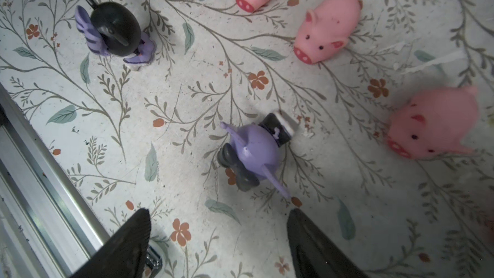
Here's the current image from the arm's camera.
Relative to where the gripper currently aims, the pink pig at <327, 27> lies 7.4 cm right and 7.9 cm up.
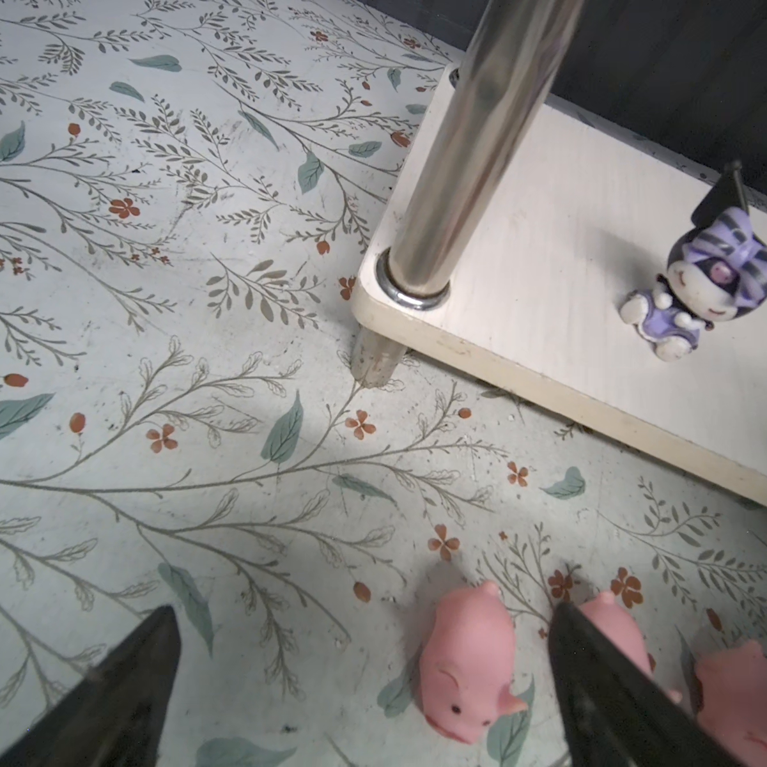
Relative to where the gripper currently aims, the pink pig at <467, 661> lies 3.7 cm right and 5.9 cm down.
